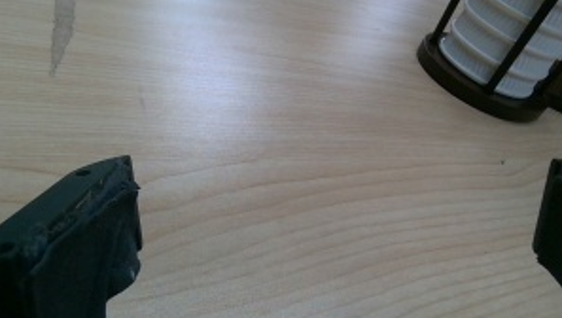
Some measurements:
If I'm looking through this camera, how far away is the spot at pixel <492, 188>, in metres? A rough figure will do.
0.22 m.
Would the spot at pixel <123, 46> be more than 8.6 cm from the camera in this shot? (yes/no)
Yes.
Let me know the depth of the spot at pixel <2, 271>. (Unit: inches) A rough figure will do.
2 in.
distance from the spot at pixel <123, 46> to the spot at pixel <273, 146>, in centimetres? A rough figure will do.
9 cm.
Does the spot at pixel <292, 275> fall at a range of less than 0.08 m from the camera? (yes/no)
No.
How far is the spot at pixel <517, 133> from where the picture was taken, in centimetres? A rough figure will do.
28 cm.
